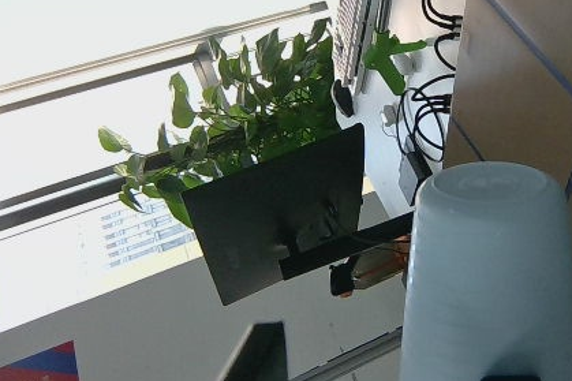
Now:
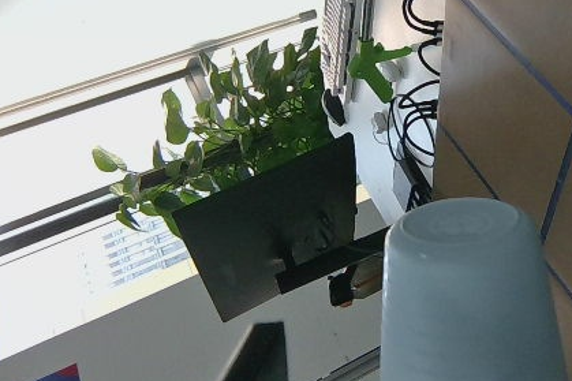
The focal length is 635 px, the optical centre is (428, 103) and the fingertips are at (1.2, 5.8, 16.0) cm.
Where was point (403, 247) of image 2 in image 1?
[434, 203]
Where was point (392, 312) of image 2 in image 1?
[421, 265]
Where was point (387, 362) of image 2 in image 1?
[412, 315]
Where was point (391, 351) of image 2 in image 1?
[417, 304]
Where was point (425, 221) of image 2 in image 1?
[455, 181]
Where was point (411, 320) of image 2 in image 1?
[439, 273]
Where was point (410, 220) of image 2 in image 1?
[441, 178]
